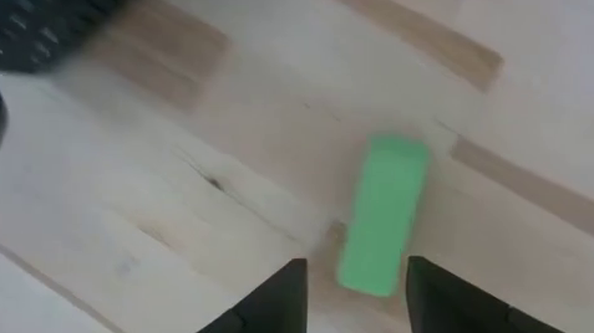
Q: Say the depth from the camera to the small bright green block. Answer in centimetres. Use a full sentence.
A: The distance between the lens and the small bright green block is 14.9cm.
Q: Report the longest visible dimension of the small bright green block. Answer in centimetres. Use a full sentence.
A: From one end to the other, the small bright green block is roughly 6.1cm.
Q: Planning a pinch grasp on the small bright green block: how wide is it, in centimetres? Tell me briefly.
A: The small bright green block is approximately 2.2cm in width.
